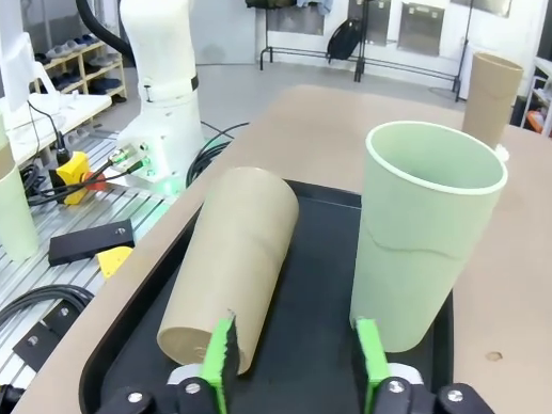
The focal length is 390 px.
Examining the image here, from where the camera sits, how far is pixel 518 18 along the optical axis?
2872 mm

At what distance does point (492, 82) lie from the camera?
498mm

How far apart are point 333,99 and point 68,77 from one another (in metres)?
2.78

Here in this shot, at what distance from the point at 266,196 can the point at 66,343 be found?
21.0 cm

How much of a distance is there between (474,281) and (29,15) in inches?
138.12

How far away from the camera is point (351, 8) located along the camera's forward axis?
11.147ft

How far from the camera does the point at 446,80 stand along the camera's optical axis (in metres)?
3.51

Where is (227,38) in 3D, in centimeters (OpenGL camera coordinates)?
(-53.1, 183.9, -394.3)

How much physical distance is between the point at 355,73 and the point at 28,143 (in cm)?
345.7

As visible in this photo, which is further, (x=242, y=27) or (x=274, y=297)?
(x=242, y=27)

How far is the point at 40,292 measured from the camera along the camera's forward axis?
49.2cm

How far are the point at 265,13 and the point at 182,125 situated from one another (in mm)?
3582

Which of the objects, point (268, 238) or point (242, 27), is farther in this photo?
point (242, 27)

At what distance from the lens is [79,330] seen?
29.0 cm

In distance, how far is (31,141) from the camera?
0.78 meters

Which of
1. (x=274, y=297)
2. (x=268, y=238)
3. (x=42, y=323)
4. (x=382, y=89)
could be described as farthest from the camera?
(x=382, y=89)

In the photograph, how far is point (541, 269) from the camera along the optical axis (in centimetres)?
35.4

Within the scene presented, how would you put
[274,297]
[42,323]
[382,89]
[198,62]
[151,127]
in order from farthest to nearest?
[198,62], [382,89], [151,127], [42,323], [274,297]

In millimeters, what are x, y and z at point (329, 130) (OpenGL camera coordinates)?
(85, 124, -613)

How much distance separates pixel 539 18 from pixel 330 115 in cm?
359.0

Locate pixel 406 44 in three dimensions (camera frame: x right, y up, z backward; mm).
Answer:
(1269, 1636, -3468)

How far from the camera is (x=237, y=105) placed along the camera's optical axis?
9.960ft

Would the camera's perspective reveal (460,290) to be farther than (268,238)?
Yes
